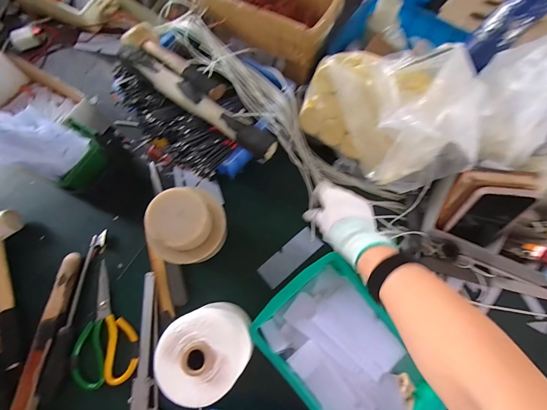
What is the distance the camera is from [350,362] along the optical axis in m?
0.402

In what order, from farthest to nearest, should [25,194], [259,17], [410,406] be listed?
[25,194] > [259,17] > [410,406]

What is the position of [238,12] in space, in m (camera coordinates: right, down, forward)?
(-0.062, -0.342, 0.500)

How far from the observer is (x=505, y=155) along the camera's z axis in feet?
1.336

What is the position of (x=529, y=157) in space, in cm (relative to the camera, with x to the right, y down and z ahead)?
(37.7, -7.0, 41.3)

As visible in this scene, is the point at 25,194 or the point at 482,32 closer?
the point at 482,32

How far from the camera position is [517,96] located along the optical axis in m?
0.380

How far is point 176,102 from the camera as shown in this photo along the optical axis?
17.74 inches

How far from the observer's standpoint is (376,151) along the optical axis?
46.8cm

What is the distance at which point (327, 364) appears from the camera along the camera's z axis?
40.1cm

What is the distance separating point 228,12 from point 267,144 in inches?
11.02

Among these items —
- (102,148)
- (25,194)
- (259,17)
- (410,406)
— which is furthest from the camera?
(25,194)

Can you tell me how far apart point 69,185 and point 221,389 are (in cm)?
37.1

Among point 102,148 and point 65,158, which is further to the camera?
point 102,148

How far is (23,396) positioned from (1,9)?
78.7 cm

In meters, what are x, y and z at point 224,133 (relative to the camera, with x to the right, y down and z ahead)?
(-0.079, -0.114, 0.451)

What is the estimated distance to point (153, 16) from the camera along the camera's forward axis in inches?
22.95

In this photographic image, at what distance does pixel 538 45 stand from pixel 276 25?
378 millimetres

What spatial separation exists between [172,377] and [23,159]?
1.156 ft

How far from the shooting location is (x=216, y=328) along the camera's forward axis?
0.319 metres

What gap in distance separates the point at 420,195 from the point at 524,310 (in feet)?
0.814

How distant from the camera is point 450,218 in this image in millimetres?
444

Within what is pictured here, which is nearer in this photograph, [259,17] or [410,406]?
[410,406]
